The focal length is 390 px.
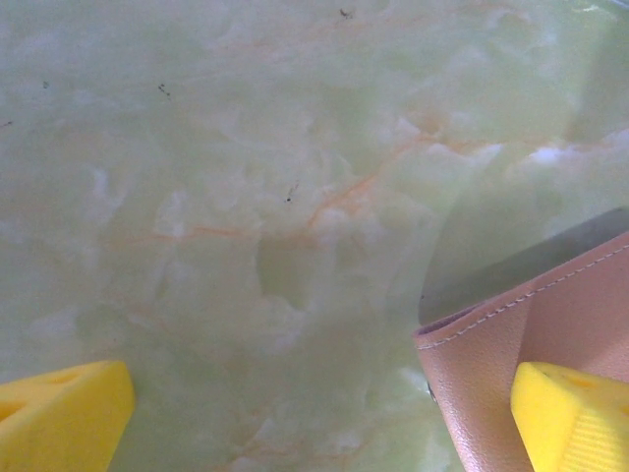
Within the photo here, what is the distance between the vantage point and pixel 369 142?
104 mm

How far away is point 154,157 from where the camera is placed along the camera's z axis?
0.099 m

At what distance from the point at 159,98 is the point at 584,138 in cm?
11.9

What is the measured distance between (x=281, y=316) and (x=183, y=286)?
0.026 metres

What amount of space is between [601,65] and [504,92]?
0.032 meters

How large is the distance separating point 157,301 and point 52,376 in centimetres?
2.6

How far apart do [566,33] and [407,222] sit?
0.245 feet

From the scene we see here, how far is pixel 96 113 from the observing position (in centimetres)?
9.8

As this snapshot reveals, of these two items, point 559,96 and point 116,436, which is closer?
point 116,436

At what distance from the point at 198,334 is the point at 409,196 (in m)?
0.066

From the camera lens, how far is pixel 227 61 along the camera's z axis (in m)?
0.102

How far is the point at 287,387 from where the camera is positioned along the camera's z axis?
3.88 inches

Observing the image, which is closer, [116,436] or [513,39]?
[116,436]

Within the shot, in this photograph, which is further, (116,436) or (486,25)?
(486,25)

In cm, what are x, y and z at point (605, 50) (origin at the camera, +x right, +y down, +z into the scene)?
(8.6, -5.5, 11.3)

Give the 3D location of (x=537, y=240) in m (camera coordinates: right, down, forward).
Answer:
(0.062, 0.001, 0.108)

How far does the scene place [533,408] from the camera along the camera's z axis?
0.272ft

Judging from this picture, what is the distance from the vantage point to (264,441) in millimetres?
97

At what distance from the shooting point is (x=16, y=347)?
0.304 feet

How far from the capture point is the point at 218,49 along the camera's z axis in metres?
0.102

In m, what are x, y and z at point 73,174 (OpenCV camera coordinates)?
(-0.061, -0.015, 0.096)
